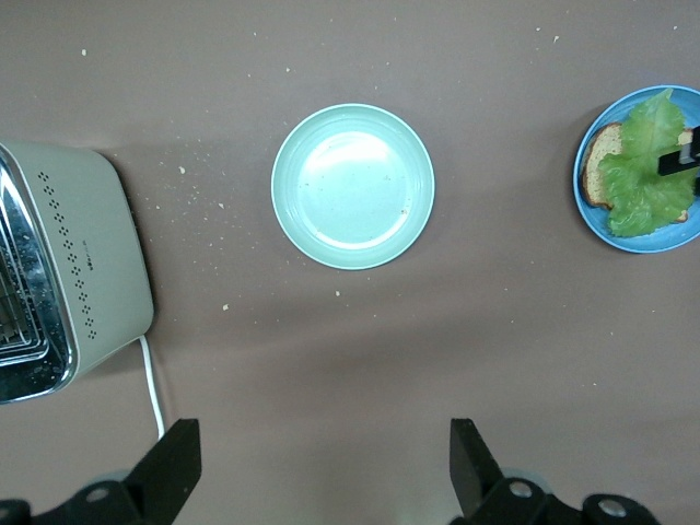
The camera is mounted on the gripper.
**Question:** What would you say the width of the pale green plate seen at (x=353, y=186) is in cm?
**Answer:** 20.0 centimeters

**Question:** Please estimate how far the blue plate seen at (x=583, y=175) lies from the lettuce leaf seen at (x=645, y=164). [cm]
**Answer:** 6.6 centimeters

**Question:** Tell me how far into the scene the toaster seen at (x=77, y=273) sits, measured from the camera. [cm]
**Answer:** 40.9 centimeters

